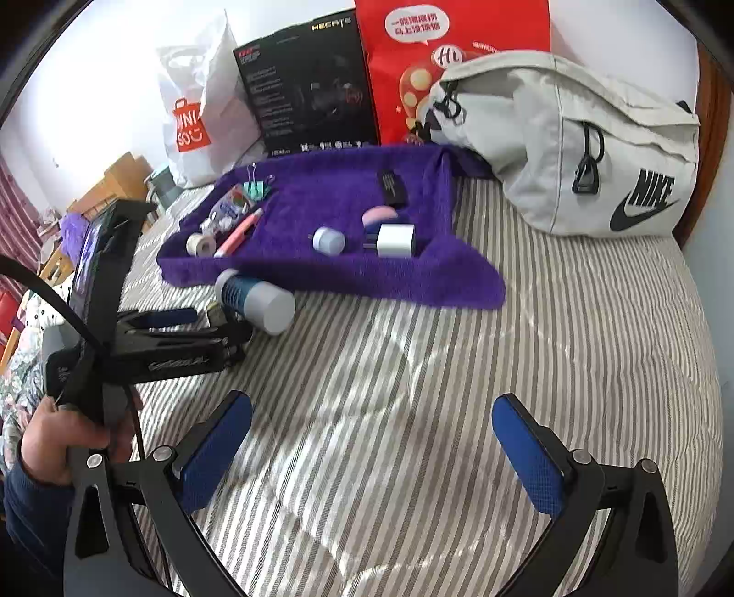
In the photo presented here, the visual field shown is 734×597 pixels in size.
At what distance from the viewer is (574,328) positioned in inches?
7.19

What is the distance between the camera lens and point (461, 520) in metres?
0.13

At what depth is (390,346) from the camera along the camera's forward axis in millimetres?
202

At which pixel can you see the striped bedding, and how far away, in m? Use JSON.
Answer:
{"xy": [551, 367], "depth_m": 0.170}

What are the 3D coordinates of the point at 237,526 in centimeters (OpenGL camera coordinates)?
(-9.4, -14.8, -13.7)

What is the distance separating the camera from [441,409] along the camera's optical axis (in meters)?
0.17

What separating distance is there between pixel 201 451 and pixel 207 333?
13.5 cm

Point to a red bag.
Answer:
[450,59]

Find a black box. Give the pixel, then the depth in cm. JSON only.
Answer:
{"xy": [312, 92], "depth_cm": 31.2}

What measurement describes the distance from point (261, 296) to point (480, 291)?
0.550 ft

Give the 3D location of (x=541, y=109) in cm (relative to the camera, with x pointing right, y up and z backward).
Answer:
(13.6, 16.4, -15.3)

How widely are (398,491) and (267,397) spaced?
11.5 cm

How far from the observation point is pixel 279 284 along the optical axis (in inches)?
9.56

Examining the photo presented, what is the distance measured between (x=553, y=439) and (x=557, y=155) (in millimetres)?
222

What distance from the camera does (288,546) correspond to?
0.422ft

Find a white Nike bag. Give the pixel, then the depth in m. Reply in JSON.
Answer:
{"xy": [573, 151], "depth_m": 0.162}

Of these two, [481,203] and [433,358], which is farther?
[481,203]

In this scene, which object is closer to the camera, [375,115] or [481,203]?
[481,203]

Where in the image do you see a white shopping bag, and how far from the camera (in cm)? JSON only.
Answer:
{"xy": [197, 105], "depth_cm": 29.1}

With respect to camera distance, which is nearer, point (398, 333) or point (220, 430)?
point (220, 430)

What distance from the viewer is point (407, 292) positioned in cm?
21.3

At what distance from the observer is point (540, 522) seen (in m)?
0.11
